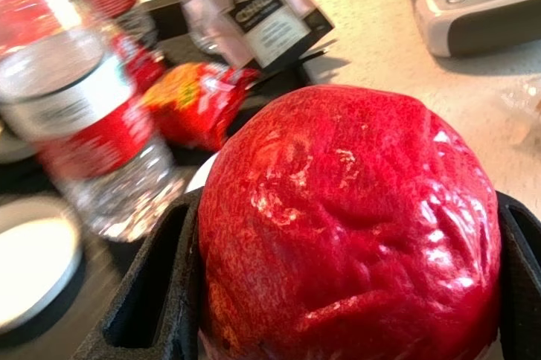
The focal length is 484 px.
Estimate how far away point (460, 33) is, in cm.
38.4
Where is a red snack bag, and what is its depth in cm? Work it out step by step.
Pixel: (193, 103)
Endpoints: (171, 142), (211, 62)
Apparent span = √((211 − 171)² + (142 − 62)²) = 89 px
Actual span ≈ 6.8 cm
Distance = focal length × actual span ÷ apparent span = 484 × 6.8 ÷ 89 = 37.0 cm
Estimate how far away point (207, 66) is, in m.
0.373
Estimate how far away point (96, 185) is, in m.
0.291
